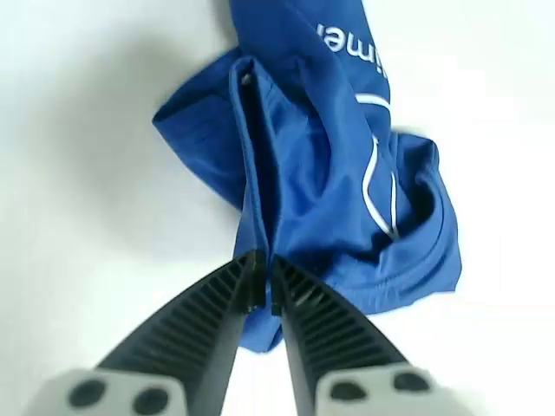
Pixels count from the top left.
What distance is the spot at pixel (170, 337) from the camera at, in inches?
3.6 inches
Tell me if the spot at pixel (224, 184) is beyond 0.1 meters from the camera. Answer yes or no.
yes
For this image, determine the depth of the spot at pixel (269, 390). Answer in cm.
25.7 centimeters
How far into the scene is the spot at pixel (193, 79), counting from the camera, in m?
0.223 meters
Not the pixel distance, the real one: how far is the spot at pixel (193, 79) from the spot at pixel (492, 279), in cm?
26.3 centimeters
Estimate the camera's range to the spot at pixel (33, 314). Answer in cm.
21.4 centimeters
